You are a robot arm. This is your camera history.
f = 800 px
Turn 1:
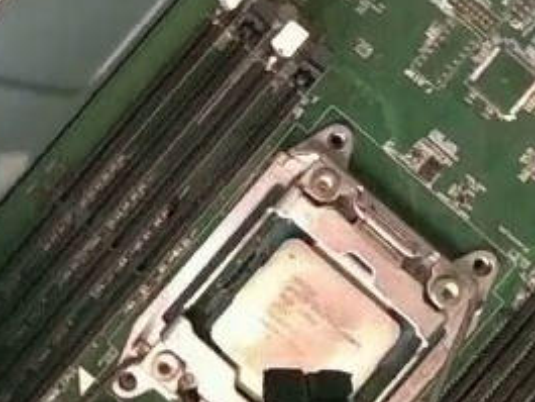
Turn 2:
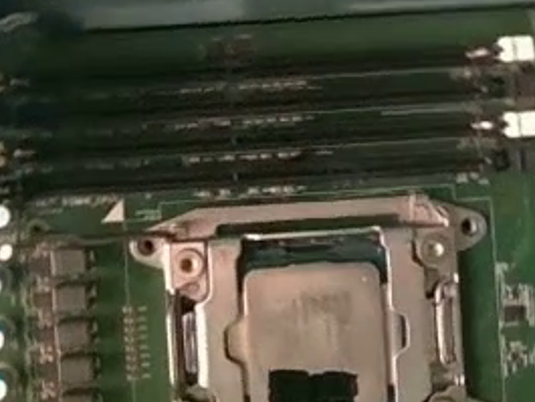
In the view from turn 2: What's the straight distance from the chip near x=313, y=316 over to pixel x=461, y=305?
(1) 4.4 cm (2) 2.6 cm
1
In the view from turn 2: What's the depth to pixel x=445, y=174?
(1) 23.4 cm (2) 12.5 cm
1
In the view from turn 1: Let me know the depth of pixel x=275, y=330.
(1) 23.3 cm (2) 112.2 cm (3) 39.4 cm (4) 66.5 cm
1
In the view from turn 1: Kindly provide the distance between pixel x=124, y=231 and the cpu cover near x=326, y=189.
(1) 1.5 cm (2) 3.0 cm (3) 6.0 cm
3
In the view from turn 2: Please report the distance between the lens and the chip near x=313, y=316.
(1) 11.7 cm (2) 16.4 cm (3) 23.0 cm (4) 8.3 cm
3
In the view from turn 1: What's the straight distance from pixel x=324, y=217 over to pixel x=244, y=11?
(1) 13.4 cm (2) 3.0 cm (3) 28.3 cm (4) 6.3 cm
4
